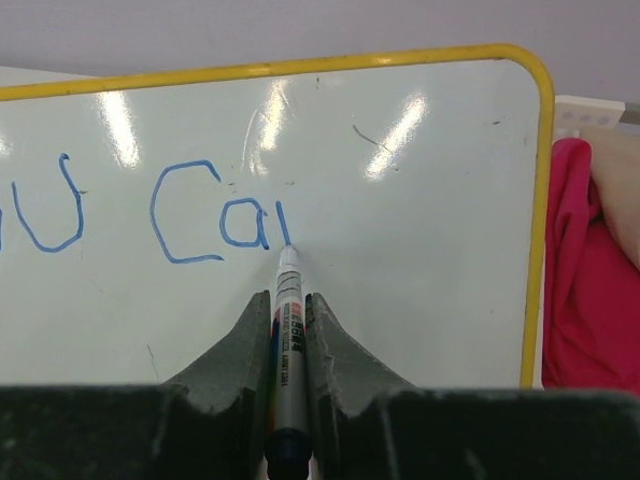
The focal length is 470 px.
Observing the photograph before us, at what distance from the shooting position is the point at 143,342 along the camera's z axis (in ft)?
0.771

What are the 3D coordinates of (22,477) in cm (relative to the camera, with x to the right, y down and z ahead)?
(-2.0, 1.6, 2.9)

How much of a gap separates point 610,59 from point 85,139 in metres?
0.496

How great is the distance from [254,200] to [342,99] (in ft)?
0.195

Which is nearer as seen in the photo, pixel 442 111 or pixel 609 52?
pixel 442 111

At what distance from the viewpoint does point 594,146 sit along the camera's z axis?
1.246ft

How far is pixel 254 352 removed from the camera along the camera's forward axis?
0.310 ft

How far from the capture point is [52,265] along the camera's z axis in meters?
0.222

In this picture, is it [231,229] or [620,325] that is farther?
[620,325]

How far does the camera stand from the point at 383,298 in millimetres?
226

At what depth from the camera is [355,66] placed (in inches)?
7.93

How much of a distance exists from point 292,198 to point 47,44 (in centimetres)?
58.8

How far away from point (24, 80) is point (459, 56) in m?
0.655

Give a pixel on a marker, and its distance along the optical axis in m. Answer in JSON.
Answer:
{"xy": [289, 334], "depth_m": 0.125}

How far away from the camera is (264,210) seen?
21.5 cm

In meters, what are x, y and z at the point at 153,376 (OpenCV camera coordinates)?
(-0.089, 0.072, 0.241)

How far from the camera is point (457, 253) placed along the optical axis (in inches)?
8.67

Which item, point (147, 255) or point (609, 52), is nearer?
point (147, 255)
